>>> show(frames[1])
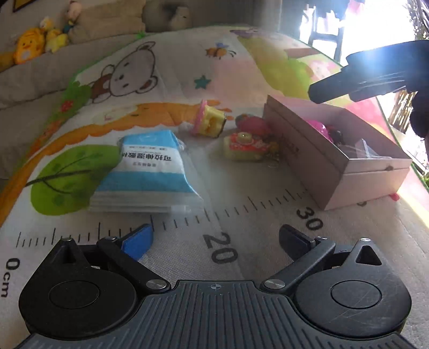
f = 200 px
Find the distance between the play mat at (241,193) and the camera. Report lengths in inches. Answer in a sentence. Looking through the camera, the play mat at (241,193) is about 8.4 in away.
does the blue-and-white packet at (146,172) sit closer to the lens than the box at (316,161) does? yes
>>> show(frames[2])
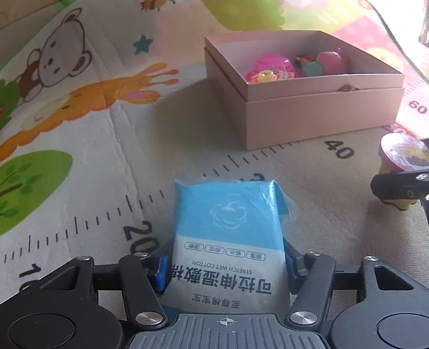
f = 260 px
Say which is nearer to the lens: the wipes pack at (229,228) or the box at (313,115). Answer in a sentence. Of the two, the wipes pack at (229,228) and the box at (313,115), the one nearest the camera is the wipes pack.
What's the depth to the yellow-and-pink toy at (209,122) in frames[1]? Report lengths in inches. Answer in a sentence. The photo places the yellow-and-pink toy at (209,122) in frames[1] at a depth of 11.3 in.
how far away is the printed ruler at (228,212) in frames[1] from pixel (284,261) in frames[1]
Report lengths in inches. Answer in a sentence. Measured point to point, pixel (284,261) in frames[1] and the printed ruler at (228,212) in frames[1] are 2.8 in apart.
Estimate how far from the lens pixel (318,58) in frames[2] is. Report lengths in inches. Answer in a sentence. Pixel (318,58) in frames[2] appears at a camera distance of 12.6 in.
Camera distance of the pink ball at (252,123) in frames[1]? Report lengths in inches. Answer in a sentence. From the lens, the pink ball at (252,123) in frames[1] is about 11.7 in away.
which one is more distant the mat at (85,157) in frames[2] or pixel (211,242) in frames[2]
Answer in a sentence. Measured from the camera, the farther of the mat at (85,157) in frames[2] and pixel (211,242) in frames[2] is the mat at (85,157) in frames[2].
